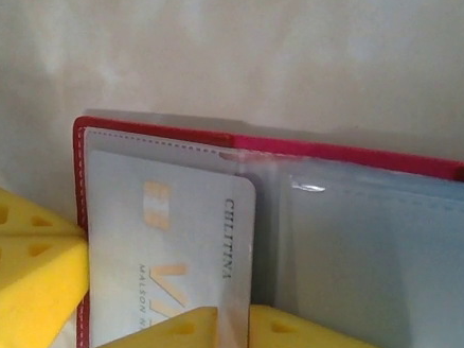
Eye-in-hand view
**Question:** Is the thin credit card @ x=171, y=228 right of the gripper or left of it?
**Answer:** Left.

